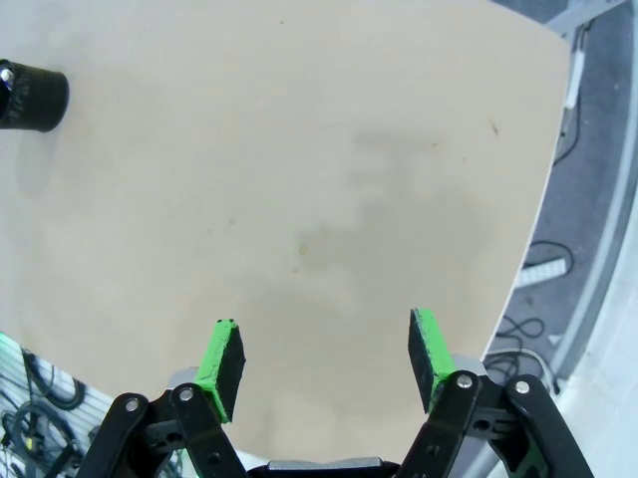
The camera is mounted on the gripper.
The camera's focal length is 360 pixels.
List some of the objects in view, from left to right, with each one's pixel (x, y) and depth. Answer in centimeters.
- black cable: [30, 360]; 57.2 cm
- black cable: [507, 364]; 131.4 cm
- white power strip: [545, 271]; 123.9 cm
- black cable: [585, 29]; 101.3 cm

